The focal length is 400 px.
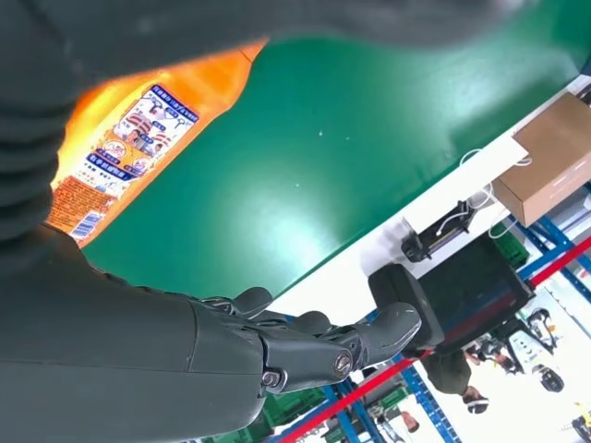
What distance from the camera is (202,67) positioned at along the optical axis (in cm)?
30.1

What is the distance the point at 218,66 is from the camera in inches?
12.01

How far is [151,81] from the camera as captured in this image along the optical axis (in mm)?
289

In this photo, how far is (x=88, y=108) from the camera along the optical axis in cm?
28.3

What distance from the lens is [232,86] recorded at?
1.049ft

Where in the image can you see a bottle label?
(126, 138)

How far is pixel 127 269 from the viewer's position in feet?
1.719

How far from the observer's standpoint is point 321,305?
0.958m

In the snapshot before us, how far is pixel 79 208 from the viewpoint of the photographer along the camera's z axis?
318 mm
